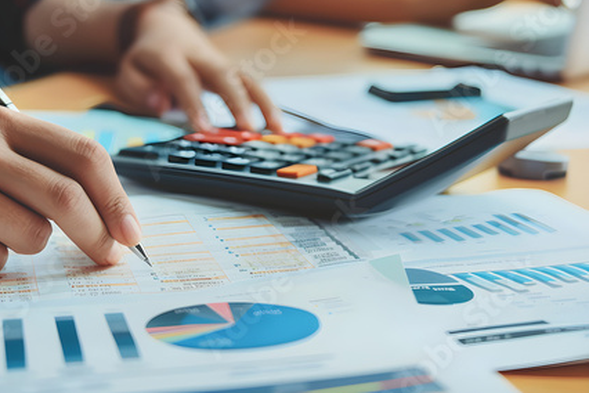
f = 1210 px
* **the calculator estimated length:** 17.7cm
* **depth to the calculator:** 48.7cm
